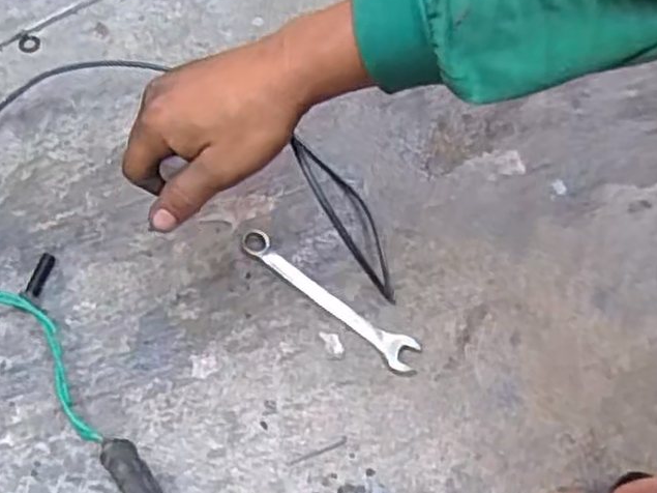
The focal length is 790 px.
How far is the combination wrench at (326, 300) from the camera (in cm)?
60.1
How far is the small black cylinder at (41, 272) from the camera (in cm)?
61.0
